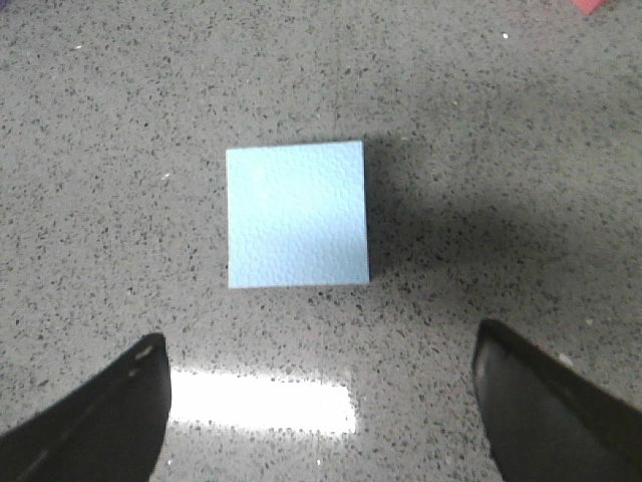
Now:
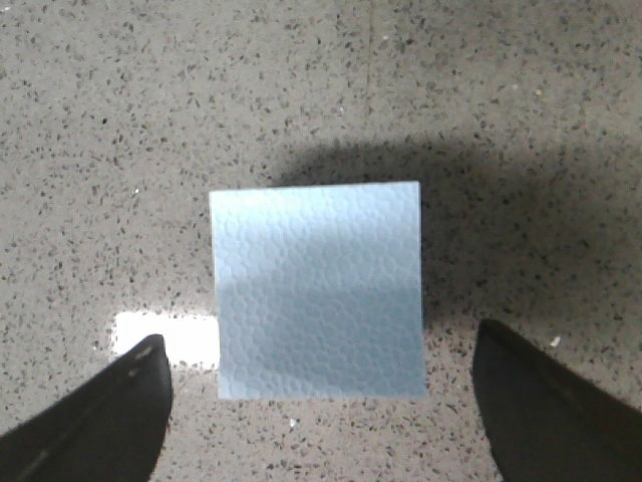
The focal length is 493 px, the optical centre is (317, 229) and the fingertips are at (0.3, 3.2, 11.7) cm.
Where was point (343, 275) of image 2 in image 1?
[313, 203]
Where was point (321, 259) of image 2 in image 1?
[299, 192]
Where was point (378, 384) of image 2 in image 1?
[336, 273]
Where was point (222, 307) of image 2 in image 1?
[232, 225]
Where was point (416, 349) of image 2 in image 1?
[361, 250]
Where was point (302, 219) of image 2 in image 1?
[286, 166]
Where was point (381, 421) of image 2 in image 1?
[348, 345]
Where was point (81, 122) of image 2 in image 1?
[129, 125]
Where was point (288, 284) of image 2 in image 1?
[277, 209]
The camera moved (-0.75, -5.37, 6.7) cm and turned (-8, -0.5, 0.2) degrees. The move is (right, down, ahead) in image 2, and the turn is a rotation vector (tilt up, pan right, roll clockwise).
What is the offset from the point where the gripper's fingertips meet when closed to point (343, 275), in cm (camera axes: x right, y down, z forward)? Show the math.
In image 1: (313, 203)
Lens distortion: small
Corrected for the turn = (313, 203) rotated by (8, 0.5, -0.2) degrees = (317, 133)
Shift in y = 133 - 275 = -142 px
Pixels from centre = 133 - 229 = -96 px
Depth = (focal length * move down - pixels from centre * move ahead) / shift = (493 * (-5.37) - (-96) * 6.7) / (-142) = (-2647.41 - (-643.2)) / (-142) = -2004.21 / (-142) = 14.1 cm
Right of the camera = (x - centre x) * depth / focal length = (343 - 317) * 14.1 / 493 = 0.7 cm
Down from the camera = (y - centre y) * depth / focal length = (275 - 229) * 14.1 / 493 = 1.3 cm
Offset = (right, down, depth) - fingertips = (0.7, 1.3, 14.1) - (0.3, 3.2, 11.7) = (0.4, -1.9, 2.4) cm
Between the fingers? no
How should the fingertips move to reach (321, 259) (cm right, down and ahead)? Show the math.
In image 1: (299, 192)
Lens distortion: small
Corrected for the turn = (299, 192) rotated by (8, 0.5, -0.2) degrees = (303, 122)
Shift in y = 122 - 259 = -137 px
Pixels from centre = 122 - 229 = -107 px
Depth = (focal length * move down - pixels from centre * move ahead) / shift = (493 * (-5.37) - (-107) * 6.7) / (-137) = (-2647.41 - (-716.9)) / (-137) = -1930.51 / (-137) = 14.1 cm
Right of the camera = (x - centre x) * depth / focal length = (321 - 317) * 14.1 / 493 = 0.1 cm
Down from the camera = (y - centre y) * depth / focal length = (259 - 229) * 14.1 / 493 = 0.9 cm
Offset = (right, down, depth) - fingertips = (0.1, 0.9, 14.1) - (0.3, 3.2, 11.7) = (-0.2, -2.3, 2.4) cm
Between the fingers? no
